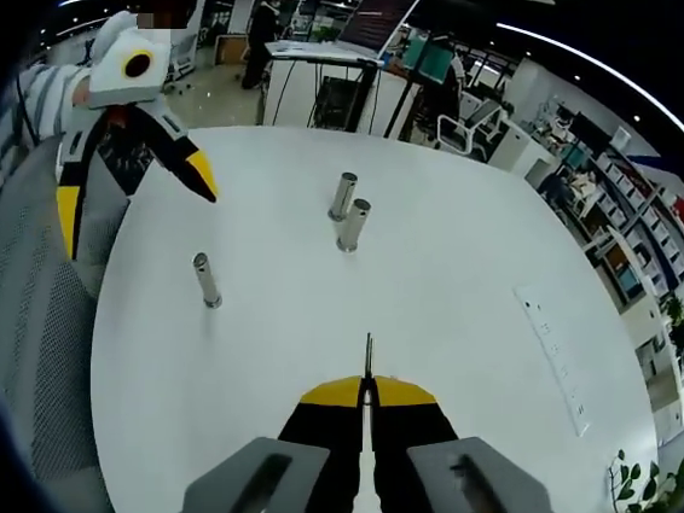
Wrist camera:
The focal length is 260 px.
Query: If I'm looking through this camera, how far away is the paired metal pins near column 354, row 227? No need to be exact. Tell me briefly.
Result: Looks like 0.28 metres.
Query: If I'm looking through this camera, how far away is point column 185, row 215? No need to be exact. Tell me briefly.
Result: Looks like 0.28 metres.
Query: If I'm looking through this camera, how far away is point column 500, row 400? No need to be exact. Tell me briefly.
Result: Looks like 0.22 metres.
